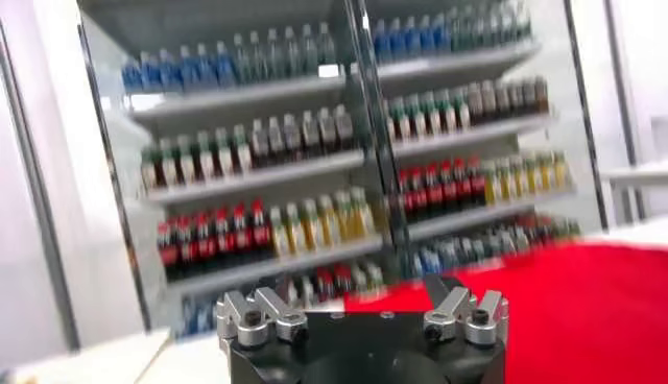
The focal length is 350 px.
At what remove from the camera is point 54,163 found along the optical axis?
71.32 inches

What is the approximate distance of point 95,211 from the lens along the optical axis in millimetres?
1875

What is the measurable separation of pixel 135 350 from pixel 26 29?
210.1cm

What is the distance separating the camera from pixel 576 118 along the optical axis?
2001mm

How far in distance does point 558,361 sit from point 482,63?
1406mm

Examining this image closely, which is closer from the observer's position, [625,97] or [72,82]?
[72,82]

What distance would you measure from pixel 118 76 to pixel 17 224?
1.138 metres

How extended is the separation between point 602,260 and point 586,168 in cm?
181.8

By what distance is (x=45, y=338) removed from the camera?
1.779 meters

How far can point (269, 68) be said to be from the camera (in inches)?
53.50

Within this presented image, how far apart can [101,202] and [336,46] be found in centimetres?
151.6

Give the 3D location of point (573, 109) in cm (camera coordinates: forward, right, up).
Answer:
(204.1, 143.2, 52.8)

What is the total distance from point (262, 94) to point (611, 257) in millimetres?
1162

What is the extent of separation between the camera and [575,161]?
74.71 inches

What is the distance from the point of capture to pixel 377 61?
51.72 inches

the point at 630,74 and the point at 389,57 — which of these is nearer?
the point at 389,57

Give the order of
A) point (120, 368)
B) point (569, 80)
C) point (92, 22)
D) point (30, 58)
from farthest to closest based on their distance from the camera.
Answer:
point (569, 80)
point (30, 58)
point (92, 22)
point (120, 368)

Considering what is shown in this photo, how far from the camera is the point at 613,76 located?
7.524 feet

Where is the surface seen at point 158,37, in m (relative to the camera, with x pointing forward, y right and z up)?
(1.313, -0.678, 0.616)

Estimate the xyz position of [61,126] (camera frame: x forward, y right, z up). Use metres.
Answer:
(1.800, -1.443, 0.373)

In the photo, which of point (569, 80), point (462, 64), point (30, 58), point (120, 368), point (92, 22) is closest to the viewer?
point (120, 368)

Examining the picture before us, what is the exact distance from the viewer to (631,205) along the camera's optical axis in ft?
6.408

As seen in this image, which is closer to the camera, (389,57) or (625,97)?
(389,57)
